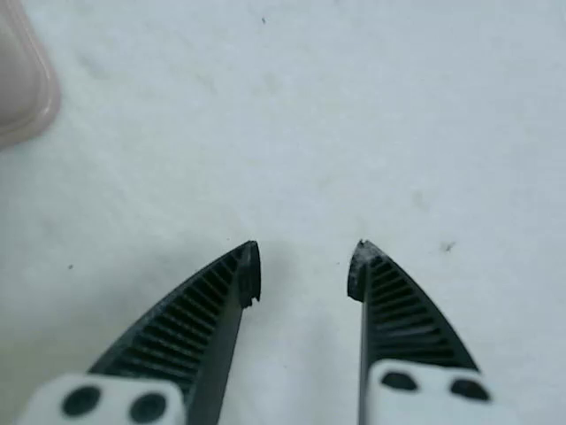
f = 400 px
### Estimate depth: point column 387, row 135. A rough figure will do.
0.20 m.

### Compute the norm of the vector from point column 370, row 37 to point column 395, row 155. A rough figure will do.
0.06 m.

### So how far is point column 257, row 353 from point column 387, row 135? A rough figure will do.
0.12 m.

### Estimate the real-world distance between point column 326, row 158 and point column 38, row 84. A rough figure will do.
0.12 m.

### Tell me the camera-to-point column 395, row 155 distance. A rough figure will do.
0.20 m.

